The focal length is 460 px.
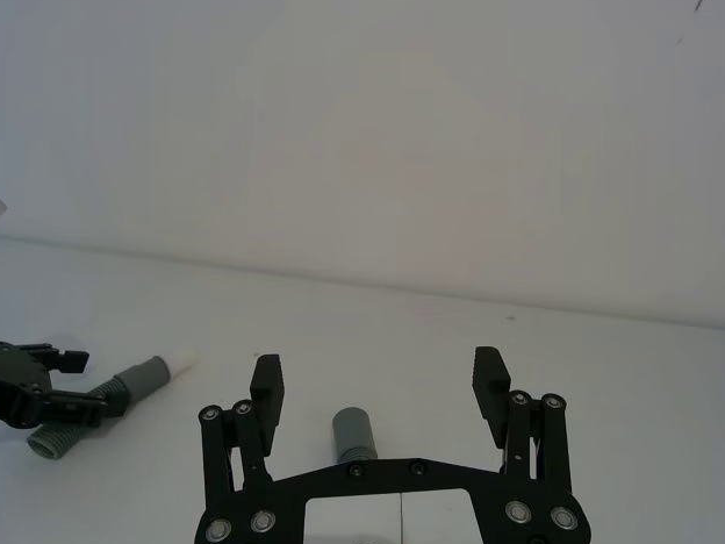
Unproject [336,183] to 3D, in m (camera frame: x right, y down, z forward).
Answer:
(-0.031, -0.105, 0.540)

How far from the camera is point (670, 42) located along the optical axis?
0.426m

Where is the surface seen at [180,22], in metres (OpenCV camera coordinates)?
(-0.193, -0.265, 0.478)

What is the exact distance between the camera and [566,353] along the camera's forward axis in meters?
0.478

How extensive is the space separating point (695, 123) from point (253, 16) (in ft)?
1.494

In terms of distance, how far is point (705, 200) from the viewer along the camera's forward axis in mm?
489

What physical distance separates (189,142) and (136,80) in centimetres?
8.7

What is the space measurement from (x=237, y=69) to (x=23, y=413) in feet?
1.247

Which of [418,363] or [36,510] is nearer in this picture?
[36,510]

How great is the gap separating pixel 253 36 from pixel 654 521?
55.1 centimetres

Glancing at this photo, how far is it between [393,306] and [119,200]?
39.2 centimetres

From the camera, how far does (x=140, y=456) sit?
33.5cm

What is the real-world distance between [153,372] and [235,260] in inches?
9.48

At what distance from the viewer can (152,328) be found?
48.6 centimetres

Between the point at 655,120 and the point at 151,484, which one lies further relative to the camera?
the point at 655,120

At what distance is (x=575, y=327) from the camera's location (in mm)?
519

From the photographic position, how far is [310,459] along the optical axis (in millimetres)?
328

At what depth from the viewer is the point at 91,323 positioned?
1.607 feet

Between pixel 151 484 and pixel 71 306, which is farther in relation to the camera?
pixel 71 306

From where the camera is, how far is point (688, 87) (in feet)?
1.438

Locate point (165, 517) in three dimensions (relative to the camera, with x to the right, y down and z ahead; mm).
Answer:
(-127, 159, 291)
